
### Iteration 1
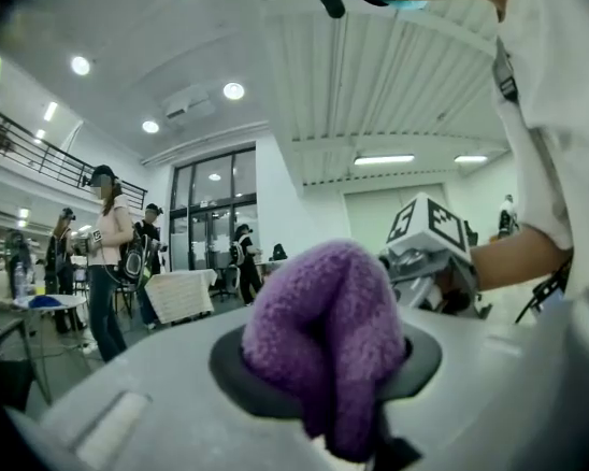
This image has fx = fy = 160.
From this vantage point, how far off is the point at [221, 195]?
Approx. 16.7 feet
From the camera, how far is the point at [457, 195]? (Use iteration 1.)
Approx. 12.3 feet

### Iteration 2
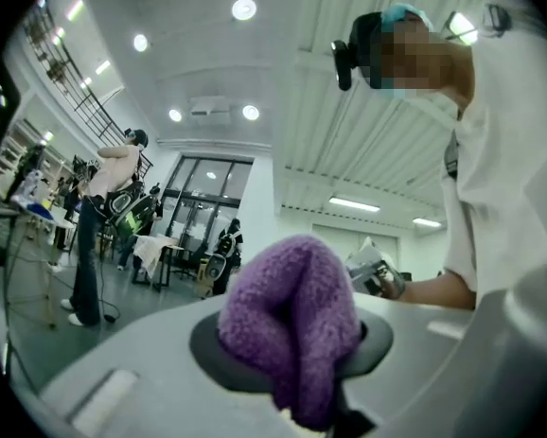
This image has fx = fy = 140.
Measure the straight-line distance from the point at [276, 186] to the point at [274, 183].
Approx. 0.4 feet
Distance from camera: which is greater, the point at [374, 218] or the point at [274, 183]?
The point at [374, 218]

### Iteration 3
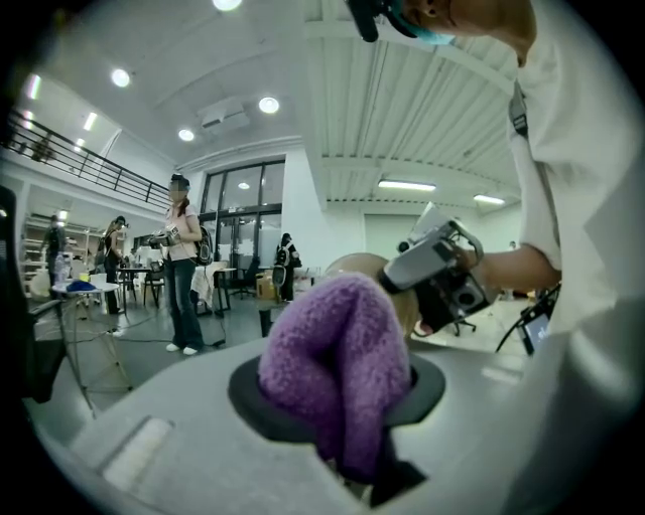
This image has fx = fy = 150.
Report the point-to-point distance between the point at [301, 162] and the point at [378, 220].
Approx. 10.1 feet
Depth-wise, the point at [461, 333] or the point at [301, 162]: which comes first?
The point at [461, 333]
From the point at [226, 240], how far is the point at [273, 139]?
Approx. 12.1 feet
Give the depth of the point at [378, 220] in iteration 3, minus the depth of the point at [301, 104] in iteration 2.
10.0 feet
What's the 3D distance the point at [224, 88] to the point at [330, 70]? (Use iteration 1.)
Approx. 12.0 feet

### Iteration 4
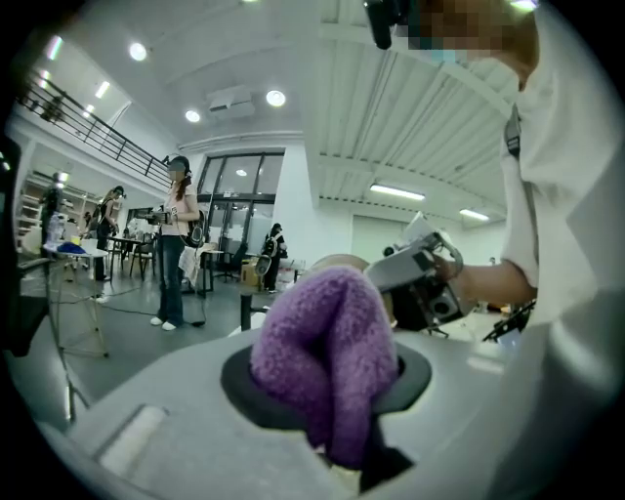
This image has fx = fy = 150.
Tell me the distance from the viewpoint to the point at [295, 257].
Approx. 14.0 feet
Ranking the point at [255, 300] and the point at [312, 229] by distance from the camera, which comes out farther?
The point at [312, 229]
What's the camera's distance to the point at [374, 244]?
Approx. 14.8 feet
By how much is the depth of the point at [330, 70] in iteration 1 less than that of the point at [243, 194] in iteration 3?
11.8 feet
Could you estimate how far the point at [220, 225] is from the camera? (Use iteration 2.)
Approx. 15.6 feet
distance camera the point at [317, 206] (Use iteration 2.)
Approx. 13.8 feet
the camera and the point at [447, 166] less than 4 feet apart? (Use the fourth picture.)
No
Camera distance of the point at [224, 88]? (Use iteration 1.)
Approx. 10.4 feet
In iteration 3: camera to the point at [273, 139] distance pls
Approx. 13.3 feet
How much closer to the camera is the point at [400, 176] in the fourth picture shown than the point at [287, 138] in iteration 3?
5.3 feet
